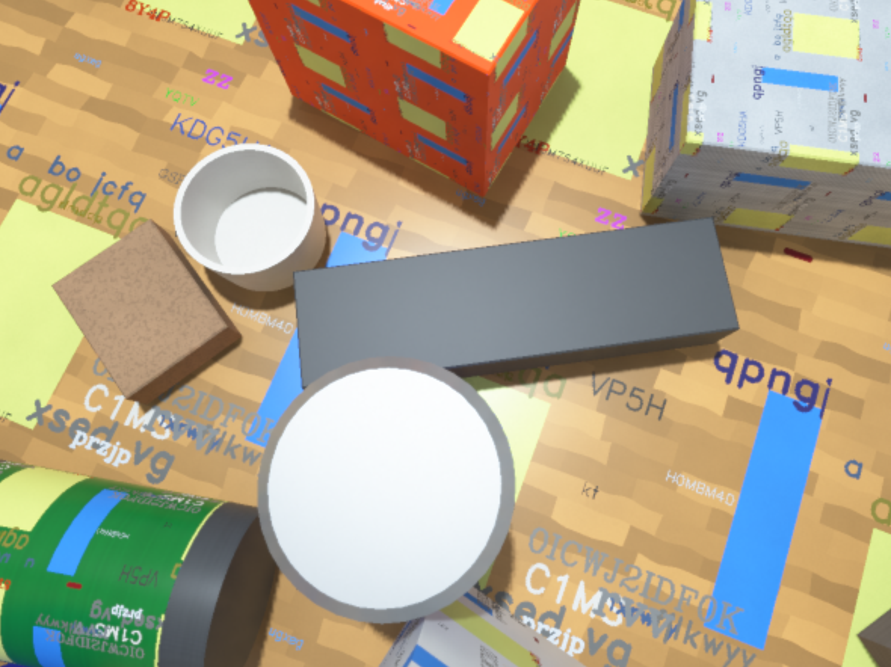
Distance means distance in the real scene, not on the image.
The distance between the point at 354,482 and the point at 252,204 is 190 mm.
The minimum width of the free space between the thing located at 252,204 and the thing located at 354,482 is 71 mm.
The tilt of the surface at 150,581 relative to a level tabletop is 13 degrees.
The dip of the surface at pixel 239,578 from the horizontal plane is 90 degrees.
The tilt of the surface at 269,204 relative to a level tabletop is 0 degrees.
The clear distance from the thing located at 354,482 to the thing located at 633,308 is 9 mm.
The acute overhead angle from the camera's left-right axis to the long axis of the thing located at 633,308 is 7 degrees.
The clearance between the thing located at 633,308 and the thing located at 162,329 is 32 mm.
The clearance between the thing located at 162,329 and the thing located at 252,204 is 8 mm.
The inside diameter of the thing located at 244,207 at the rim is 53 mm.
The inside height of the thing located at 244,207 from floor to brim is 33 mm.
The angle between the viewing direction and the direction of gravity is 13 degrees.
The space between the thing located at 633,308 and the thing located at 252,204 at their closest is 5 mm.
